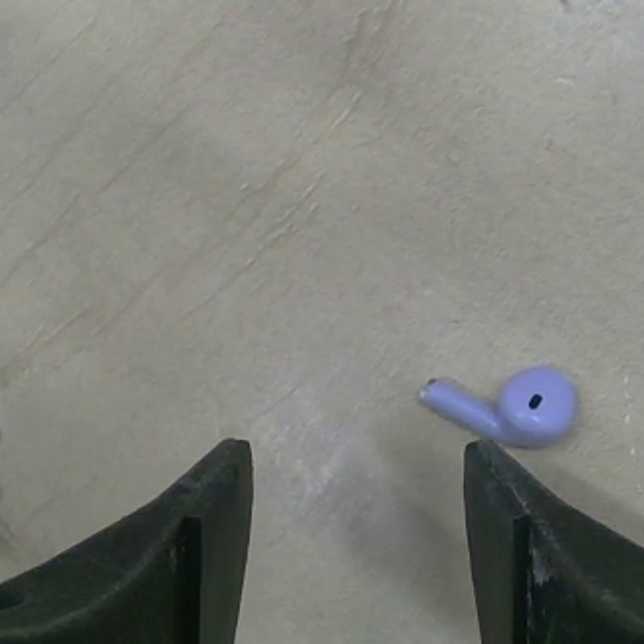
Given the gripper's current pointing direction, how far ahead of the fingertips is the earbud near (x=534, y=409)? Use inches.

0.7

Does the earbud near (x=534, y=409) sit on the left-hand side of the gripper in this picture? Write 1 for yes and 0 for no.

0

